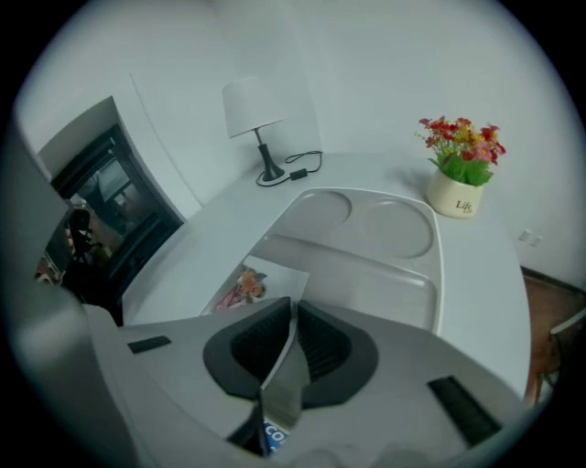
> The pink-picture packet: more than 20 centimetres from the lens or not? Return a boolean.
False
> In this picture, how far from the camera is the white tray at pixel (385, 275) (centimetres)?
10.1
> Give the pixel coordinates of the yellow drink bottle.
Not in the image.
